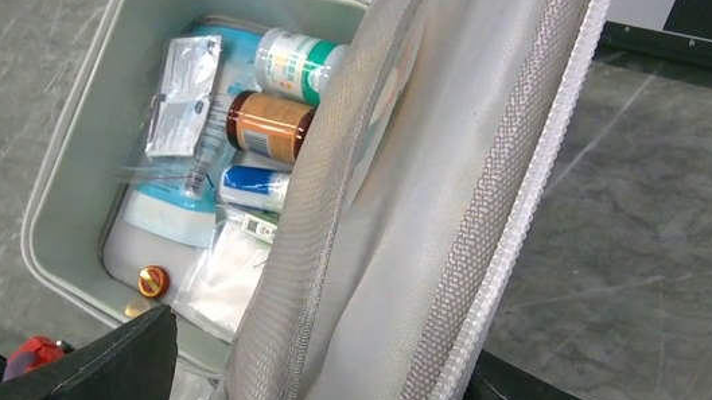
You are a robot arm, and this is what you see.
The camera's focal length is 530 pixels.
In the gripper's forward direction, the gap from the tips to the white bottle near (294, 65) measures 0.249 m.
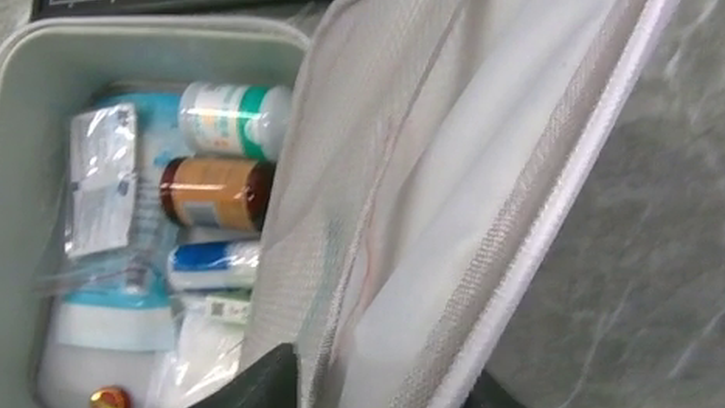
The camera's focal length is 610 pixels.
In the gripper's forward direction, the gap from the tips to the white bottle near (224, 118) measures 0.228 m.
